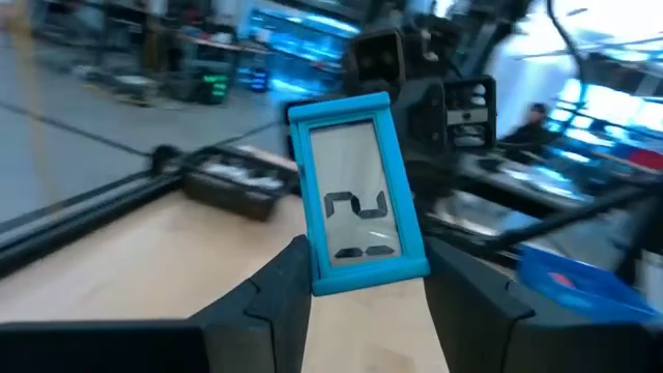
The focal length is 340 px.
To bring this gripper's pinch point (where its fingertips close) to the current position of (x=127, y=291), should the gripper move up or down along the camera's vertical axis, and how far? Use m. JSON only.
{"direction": "down", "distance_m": 0.070}

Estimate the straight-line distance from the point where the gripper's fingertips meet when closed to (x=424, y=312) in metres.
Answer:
0.320

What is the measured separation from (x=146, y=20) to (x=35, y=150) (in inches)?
91.16

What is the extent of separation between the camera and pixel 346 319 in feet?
1.116

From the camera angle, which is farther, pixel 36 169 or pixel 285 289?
pixel 36 169

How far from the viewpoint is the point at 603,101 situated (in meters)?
3.400

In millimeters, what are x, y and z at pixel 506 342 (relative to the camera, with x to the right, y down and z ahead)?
(32, 28, 62)

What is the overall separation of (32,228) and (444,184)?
1.775ft

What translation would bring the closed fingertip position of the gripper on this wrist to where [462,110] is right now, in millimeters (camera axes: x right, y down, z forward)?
(91, -82, 153)

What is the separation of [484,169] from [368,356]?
0.806 meters

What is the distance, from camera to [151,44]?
12.424 ft

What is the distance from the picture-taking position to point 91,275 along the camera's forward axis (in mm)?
295

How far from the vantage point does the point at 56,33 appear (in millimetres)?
3636

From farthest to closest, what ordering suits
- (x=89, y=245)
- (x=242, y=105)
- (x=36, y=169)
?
(x=242, y=105), (x=36, y=169), (x=89, y=245)

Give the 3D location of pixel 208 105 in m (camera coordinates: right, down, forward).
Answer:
(-1.602, -1.088, 4.274)

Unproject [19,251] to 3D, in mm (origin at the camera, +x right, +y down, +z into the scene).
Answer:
(-261, 50, 275)

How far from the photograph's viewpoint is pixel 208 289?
0.322 m

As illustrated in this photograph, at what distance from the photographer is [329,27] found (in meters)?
4.334

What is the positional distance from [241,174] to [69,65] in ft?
14.785

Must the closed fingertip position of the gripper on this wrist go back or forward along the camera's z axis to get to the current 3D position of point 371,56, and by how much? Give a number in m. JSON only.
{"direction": "forward", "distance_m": 0.165}

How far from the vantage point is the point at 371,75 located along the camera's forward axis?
0.932 ft

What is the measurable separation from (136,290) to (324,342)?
0.174m

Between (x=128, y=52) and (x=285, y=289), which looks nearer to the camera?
(x=285, y=289)

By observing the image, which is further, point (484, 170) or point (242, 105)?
point (242, 105)

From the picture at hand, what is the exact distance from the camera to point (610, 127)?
11.002ft

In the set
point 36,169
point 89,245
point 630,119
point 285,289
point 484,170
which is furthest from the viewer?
point 630,119

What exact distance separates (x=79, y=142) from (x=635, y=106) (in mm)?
4948
